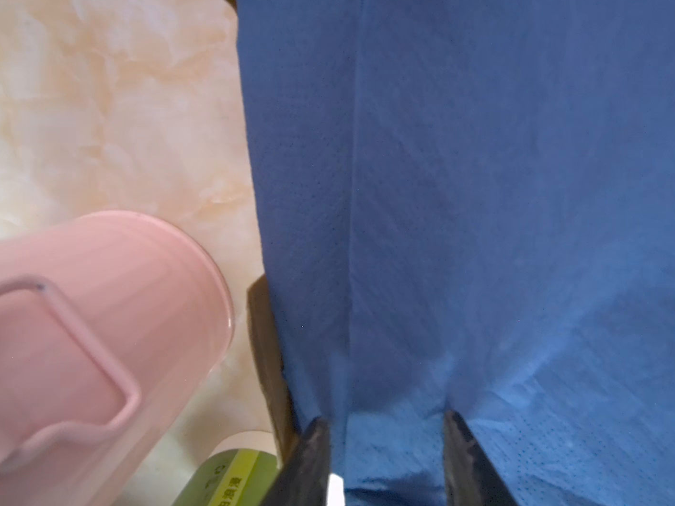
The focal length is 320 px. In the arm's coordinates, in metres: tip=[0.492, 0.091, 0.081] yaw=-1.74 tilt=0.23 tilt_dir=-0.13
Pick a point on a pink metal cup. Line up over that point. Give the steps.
Pink metal cup: pixel (61, 333)
Going straight down, the gripper lands at: (388, 433)
Error right in the picture ≈ -0.086 m
Error up in the picture ≈ 0.031 m
Picture right, in the arm's axes = (cos(yaw), sin(yaw)) = (cos(-1.74), sin(-1.74)) = (-0.168, -0.986)
Picture up, in the arm's axes = (-sin(yaw), cos(yaw)) = (0.986, -0.168)
Move = error right · picture right + error up · picture up = -0.086 · (-0.168, -0.986) + 0.031 · (0.986, -0.168) = (0.045, 0.080) m
Goal = tip + move = (0.492, 0.091) + (0.045, 0.080) = (0.537, 0.171) m
Length of the move = √(0.045² + 0.080²) = 0.092 m
Already lined up (within 0.02 m)? 0.092 ≥ 0.02, so no
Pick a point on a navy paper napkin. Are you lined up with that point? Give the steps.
Navy paper napkin: pixel (585, 198)
Going straight down, the gripper lands at: (388, 433)
Error right in the picture ≈ 0.052 m
Error up in the picture ≈ 0.064 m
Picture right, in the arm's axes = (cos(yaw), sin(yaw)) = (cos(-1.74), sin(-1.74)) = (-0.168, -0.986)
Picture up, in the arm's axes = (-sin(yaw), cos(yaw)) = (0.986, -0.168)
Move = error right · picture right + error up · picture up = 0.052 · (-0.168, -0.986) + 0.064 · (0.986, -0.168) = (0.054, -0.062) m
Goal = tip + move = (0.492, 0.091) + (0.054, -0.062) = (0.546, 0.029) m
Length of the move = √(0.054² + (-0.062)²) = 0.082 m
Lined up (within 0.02 m)? 0.082 ≥ 0.02, so no
